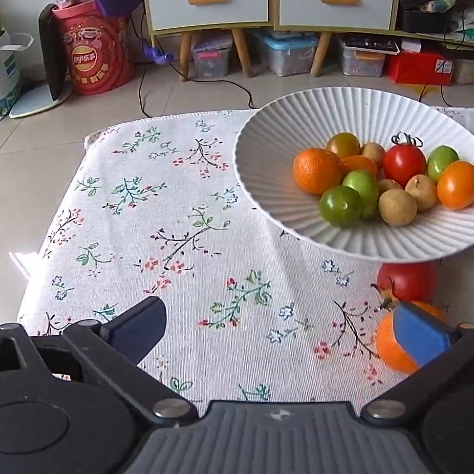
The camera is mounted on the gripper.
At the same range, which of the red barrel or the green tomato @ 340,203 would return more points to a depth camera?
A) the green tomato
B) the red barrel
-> B)
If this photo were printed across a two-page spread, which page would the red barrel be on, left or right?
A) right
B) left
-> B)
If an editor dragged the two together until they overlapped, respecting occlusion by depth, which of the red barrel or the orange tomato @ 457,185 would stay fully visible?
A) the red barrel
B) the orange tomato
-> B)
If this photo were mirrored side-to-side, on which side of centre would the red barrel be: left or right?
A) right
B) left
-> A)
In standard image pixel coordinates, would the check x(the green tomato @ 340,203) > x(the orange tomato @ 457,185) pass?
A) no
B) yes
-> A)
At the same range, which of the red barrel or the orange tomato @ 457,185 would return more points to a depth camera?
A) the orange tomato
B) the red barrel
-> B)
